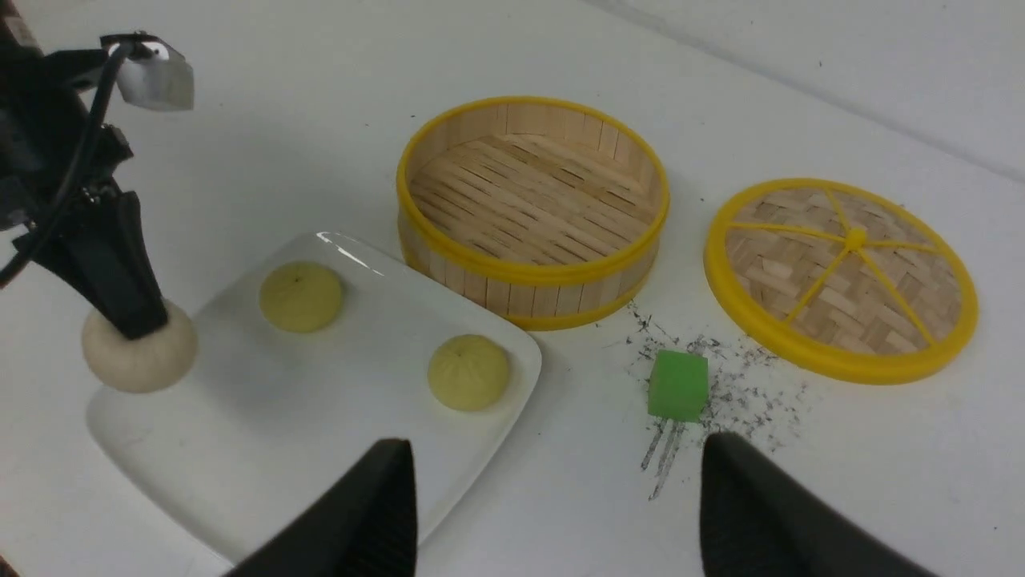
* **the steamer basket width, estimated:** 226 millimeters.
* **depth of the steamer basket:** 523 millimeters.
* **the green cube-the off-white bun closer to camera:** The off-white bun.
* **range the green cube at (677, 385) to the off-white bun at (140, 357):** 331 millimeters.
